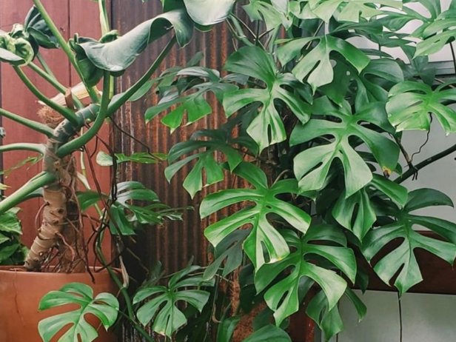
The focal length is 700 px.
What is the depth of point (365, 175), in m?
1.628
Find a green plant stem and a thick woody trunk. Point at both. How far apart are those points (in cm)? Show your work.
Green plant stem: pixel (95, 123), depth ≈ 185.8 cm
Thick woody trunk: pixel (58, 215), depth ≈ 204.2 cm
Gap across the image ≈ 29.3 cm
Depth gap = 204.2 − 185.8 = 18.4 cm
Straight-line distance = √(gap across the image² + depth gap²) = √(29.3² + 18.4²) = 34.6 cm
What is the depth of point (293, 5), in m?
1.792
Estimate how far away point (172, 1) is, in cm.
162.8
